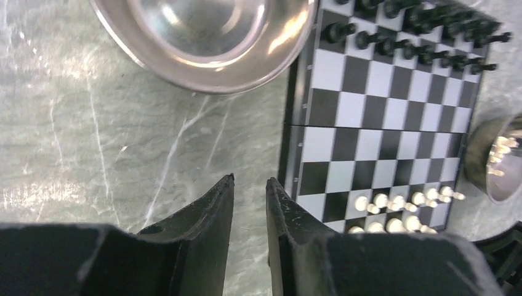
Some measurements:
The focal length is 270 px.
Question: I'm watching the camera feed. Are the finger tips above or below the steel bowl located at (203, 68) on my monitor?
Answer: Below.

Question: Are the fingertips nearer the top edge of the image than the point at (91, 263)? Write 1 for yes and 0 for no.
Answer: 1.

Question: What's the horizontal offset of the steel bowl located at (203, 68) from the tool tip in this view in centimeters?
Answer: 3.6 centimeters left.

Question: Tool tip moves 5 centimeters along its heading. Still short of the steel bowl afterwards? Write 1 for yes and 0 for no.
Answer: 1

